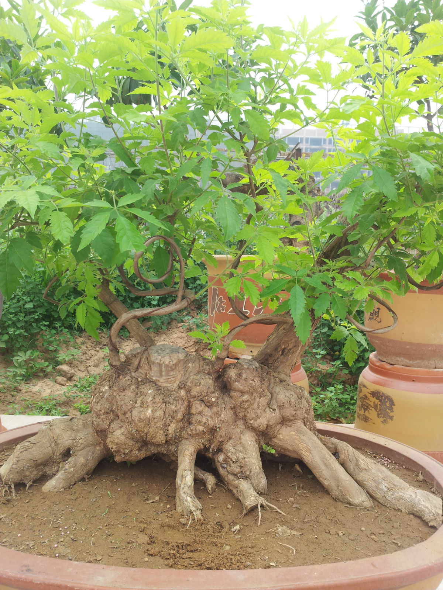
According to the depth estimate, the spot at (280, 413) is 4.2 feet from the camera.
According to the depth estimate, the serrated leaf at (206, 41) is 3.0 feet from the camera.
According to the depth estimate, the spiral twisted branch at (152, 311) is 3.9 feet from the camera.
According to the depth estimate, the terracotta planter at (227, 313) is 6.4 feet from the camera.
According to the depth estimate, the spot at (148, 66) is 3.3 feet from the camera.
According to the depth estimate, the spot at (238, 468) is 4.0 feet from the camera.
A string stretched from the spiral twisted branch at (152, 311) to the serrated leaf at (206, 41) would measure 1.6 feet.
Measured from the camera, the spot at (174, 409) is 4.0 feet away.
